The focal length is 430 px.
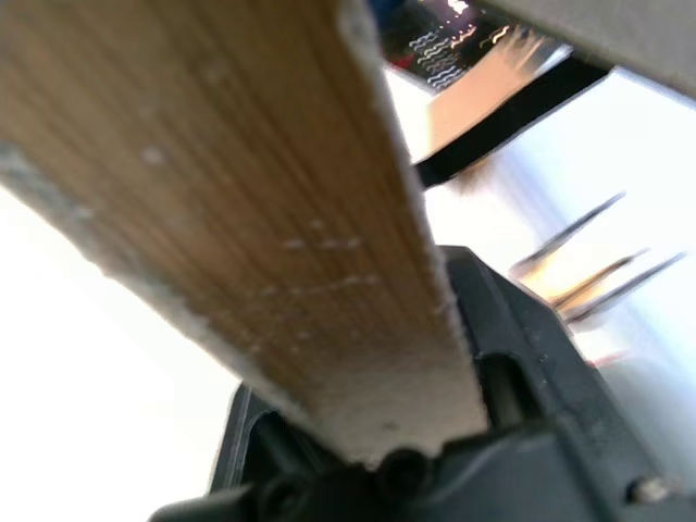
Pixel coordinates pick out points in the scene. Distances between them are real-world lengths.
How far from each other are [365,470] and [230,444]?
0.085 ft

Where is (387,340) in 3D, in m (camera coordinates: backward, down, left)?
(-0.068, 0.013, -0.007)

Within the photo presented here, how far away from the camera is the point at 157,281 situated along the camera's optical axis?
53 millimetres

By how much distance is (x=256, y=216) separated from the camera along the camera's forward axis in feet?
0.163

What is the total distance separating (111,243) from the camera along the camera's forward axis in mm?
49

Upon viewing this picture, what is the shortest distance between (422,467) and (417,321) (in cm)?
2.0

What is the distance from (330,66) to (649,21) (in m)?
0.094

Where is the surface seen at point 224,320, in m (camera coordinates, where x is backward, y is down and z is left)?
(-0.059, 0.008, 0.016)

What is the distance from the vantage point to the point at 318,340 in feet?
0.214

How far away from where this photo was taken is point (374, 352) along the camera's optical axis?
6.9cm

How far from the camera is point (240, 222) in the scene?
0.164 feet

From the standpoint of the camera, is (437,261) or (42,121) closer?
(42,121)

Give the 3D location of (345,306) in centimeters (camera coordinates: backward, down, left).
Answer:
(-6.2, 0.6, 0.0)

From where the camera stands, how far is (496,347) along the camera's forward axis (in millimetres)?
66

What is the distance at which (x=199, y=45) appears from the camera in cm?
3.8

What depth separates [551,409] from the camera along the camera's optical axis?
6.3cm

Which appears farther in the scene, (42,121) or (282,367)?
(282,367)

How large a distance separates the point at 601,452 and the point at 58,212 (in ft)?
0.238

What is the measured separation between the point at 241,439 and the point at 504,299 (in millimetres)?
49

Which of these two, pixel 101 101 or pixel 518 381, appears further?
pixel 518 381
